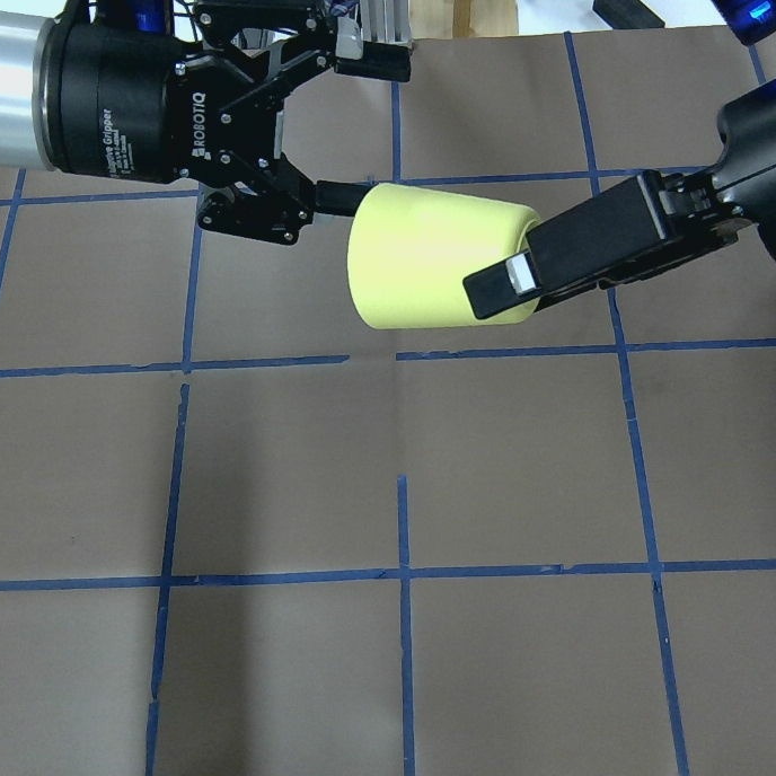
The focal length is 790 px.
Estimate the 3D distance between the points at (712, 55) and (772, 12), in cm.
81.3
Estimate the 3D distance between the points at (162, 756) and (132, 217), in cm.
61.5
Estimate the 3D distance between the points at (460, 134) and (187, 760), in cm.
76.9
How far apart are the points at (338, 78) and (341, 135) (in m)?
0.094
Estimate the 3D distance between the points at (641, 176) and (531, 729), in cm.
58.6
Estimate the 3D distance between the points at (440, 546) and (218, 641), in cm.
23.7
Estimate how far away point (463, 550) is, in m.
0.794
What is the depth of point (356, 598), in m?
0.775
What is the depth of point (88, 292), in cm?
94.3
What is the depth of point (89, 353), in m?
0.907
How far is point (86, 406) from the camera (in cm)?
87.7
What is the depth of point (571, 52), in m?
1.048
